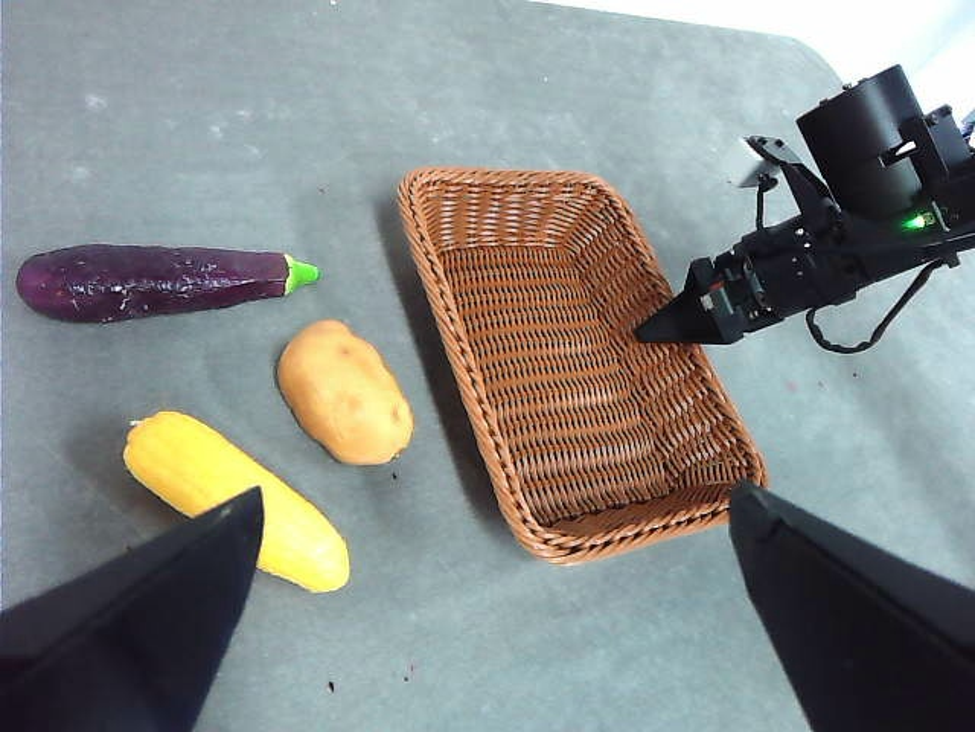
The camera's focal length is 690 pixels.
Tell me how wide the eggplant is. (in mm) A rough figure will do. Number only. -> 40
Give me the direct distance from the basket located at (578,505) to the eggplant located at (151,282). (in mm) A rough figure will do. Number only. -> 298
